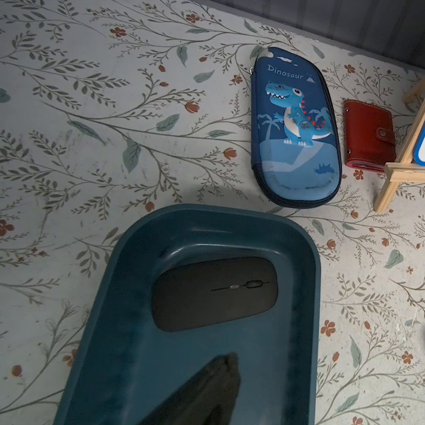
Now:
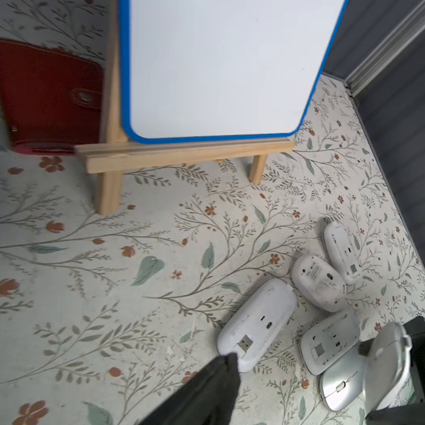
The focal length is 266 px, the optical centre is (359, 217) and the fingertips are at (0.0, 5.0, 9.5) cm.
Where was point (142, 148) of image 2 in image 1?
[420, 168]
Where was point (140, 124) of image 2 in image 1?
[423, 150]
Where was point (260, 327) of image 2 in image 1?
out of view
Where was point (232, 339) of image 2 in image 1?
out of view
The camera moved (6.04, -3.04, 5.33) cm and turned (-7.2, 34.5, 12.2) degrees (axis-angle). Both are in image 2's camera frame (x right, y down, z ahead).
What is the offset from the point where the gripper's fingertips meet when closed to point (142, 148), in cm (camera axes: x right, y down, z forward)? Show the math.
In image 1: (420, 168)
Lens distortion: small
With the camera's turn undone = (420, 168) rotated by (7.2, -34.5, -12.2) degrees = (237, 133)
Disparity in x = 237 - 142 = 95 px
Pixels from centre = 237 - 359 = -122 px
Depth = (focal length × move right - pixels from centre × move ahead) / disparity = (266 × 6.04 - (-122) × 5.33) / 95 = (1606.64 - (-650.26)) / 95 = 2256.9 / 95 = 23.8 cm
Right of the camera ≈ -19.5 cm
Down from the camera ≈ -5.8 cm
Offset = (right, down, depth) - fingertips = (-19.5, -5.8, 23.8) - (0.0, 5.0, 9.5) = (-19.5, -10.8, 14.3) cm
Would closing now pinch that exact spot? no
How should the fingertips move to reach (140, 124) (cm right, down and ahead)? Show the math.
In image 1: (423, 150)
Lens distortion: small
With the camera's turn undone = (423, 150) rotated by (7.2, -34.5, -12.2) degrees = (235, 112)
Disparity in x = 235 - 140 = 95 px
Pixels from centre = 235 - 359 = -124 px
Depth = (focal length × move right - pixels from centre × move ahead) / disparity = (266 × 6.04 - (-124) × 5.33) / 95 = (1606.64 - (-660.92)) / 95 = 2267.56 / 95 = 23.9 cm
Right of the camera ≈ -19.7 cm
Down from the camera ≈ -7.8 cm
Offset = (right, down, depth) - fingertips = (-19.7, -7.8, 23.9) - (0.0, 5.0, 9.5) = (-19.7, -12.8, 14.4) cm
Would closing now pinch that exact spot? no
